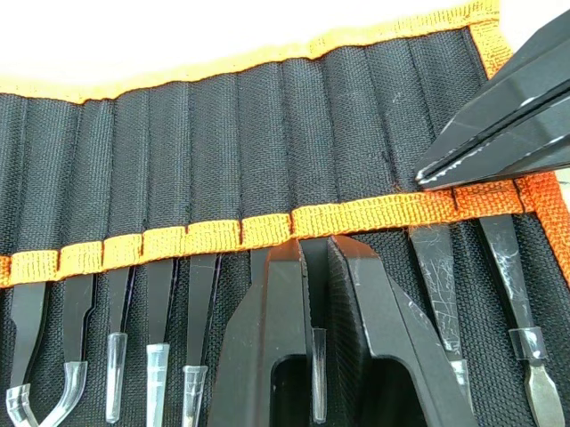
measured depth of pixel 27,166:
12.3 cm
pixel 319,33 range from camera:
12.7 cm
pixel 381,384 camera range:
6.1 cm
pixel 255,165 depth estimate:
11.5 cm
3D distance between pixel 319,33 and pixel 392,261:
8.5 cm
pixel 470,326 observed depth:
9.3 cm
pixel 392,261 observed depth:
10.0 cm
pixel 43,399 camera distance:
10.6 cm
